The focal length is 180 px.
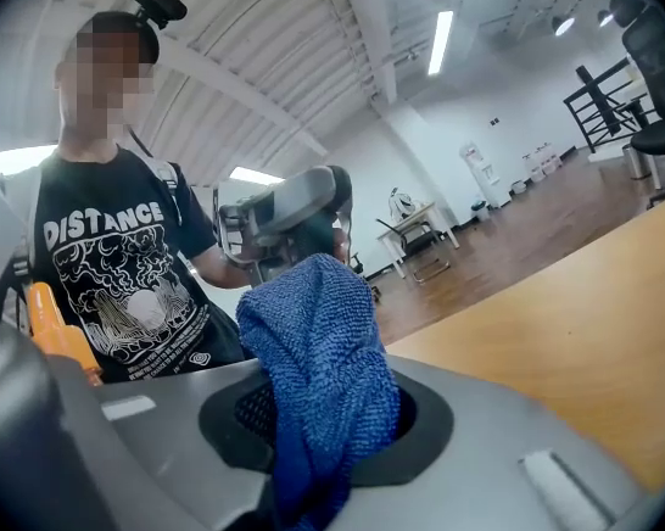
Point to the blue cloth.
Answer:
[314, 342]

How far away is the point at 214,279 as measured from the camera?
1.210ft

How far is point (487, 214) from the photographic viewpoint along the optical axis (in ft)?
8.341

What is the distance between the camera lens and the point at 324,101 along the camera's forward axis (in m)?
2.323

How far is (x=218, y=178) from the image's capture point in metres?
2.531

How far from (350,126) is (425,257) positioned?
115.00 inches

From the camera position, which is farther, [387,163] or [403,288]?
[387,163]

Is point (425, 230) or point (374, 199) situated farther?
point (374, 199)

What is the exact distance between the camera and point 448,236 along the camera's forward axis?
2621mm

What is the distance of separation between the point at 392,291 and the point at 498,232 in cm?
166.5

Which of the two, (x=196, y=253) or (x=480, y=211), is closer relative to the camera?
(x=196, y=253)

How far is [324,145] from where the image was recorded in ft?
10.916

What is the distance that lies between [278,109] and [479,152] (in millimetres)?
3373

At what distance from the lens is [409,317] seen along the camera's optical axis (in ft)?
5.305

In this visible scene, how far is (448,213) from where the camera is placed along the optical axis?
3.033m

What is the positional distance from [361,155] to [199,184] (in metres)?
2.930

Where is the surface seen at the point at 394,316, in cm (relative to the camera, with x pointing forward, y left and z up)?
(179.4, -62.8, -51.9)

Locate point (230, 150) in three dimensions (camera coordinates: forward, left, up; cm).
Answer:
(221.1, 148.8, 168.2)
